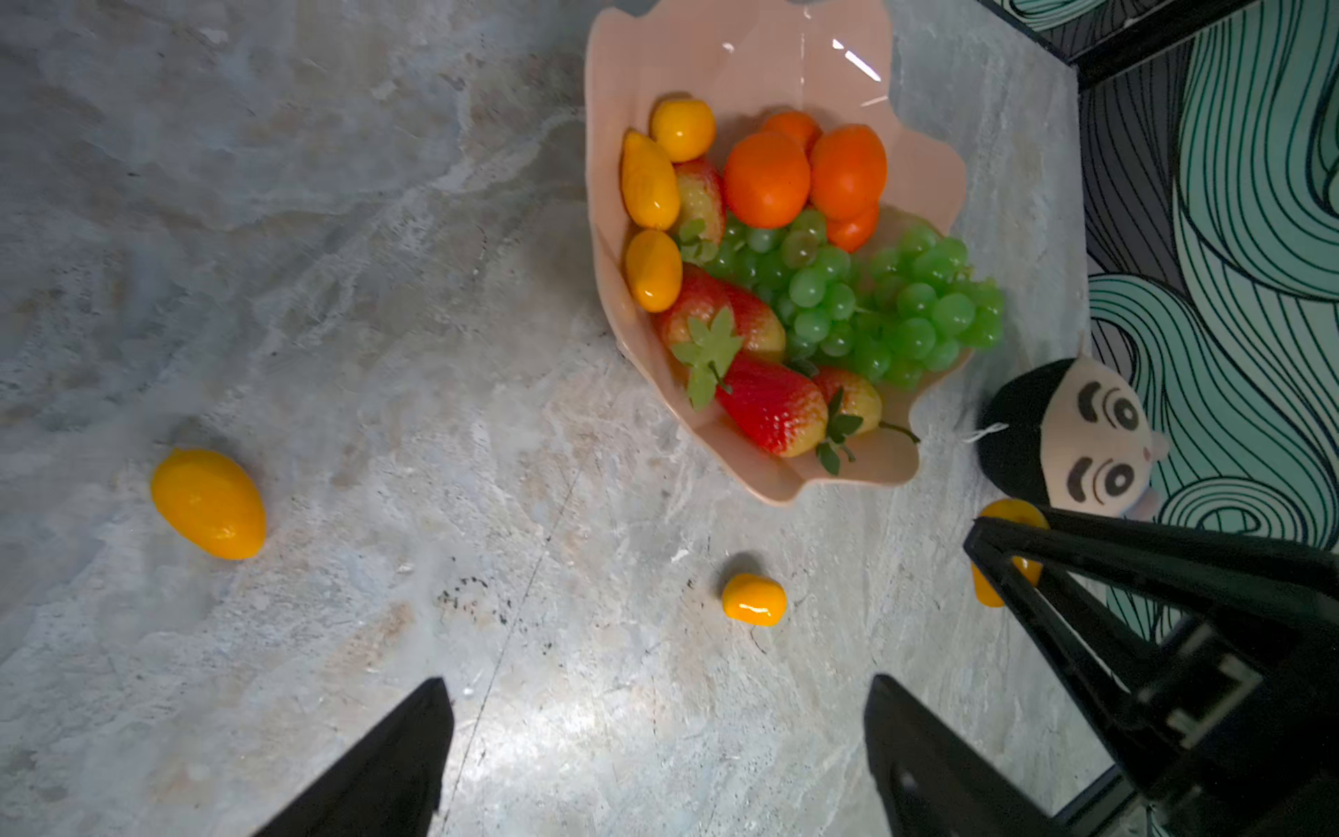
If you nudge a selection box from the tangerine @ (764, 164) to the longer yellow fruit @ (206, 498) on this image using arrow keys, do you press right or left?
left
To place a cup beside the tangerine @ (764, 164) on the side away from the longer yellow fruit @ (206, 498), should it go left or right of the tangerine @ (764, 164) in the image?
right
